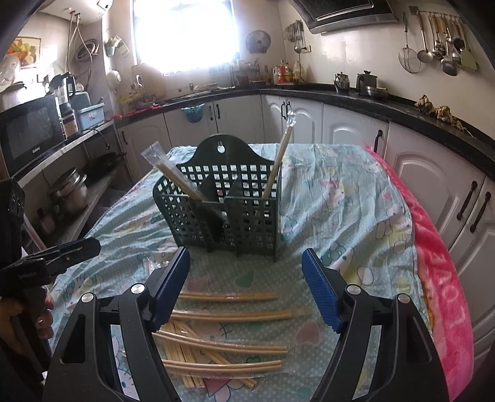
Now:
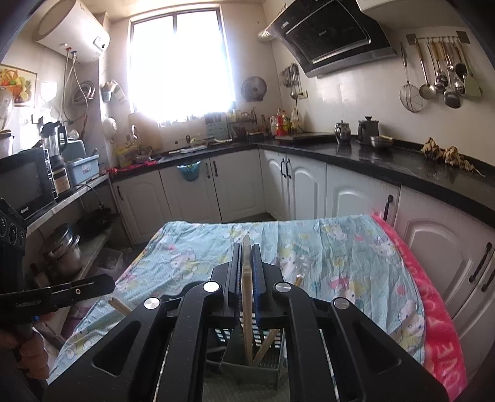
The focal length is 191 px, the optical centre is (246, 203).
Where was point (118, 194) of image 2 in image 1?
[122, 138]
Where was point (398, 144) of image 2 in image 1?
[395, 100]
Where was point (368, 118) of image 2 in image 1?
[367, 72]
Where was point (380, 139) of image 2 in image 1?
[376, 89]
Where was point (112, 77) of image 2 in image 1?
[116, 33]
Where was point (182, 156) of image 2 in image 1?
[187, 99]
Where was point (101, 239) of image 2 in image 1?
[106, 180]
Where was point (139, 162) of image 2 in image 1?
[144, 107]
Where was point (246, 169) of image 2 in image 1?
[247, 113]
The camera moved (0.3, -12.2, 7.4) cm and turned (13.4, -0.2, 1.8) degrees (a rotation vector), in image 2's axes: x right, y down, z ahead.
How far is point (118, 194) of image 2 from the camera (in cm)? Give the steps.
Same point in image 1: (122, 138)
Lens distortion: too large to triangulate
Depth ≈ 128.3 cm
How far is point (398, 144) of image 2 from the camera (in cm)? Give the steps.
Same point in image 1: (395, 100)
Lens distortion: too large to triangulate
Depth ≈ 79.6 cm
